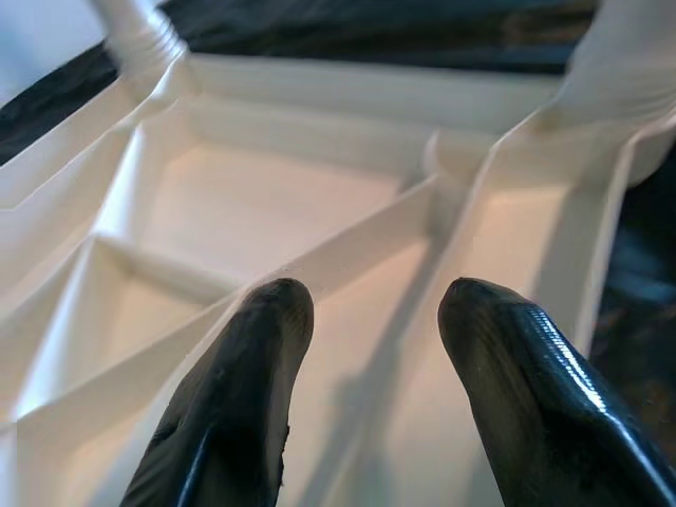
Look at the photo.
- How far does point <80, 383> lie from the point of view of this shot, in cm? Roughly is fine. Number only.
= 14
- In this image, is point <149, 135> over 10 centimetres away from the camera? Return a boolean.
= True
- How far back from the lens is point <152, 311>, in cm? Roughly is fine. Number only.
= 18
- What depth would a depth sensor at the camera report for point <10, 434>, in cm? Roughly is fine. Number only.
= 13
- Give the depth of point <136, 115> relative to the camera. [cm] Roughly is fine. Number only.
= 26
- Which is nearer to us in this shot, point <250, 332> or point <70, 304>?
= point <250, 332>
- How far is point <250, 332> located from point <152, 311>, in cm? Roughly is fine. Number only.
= 13
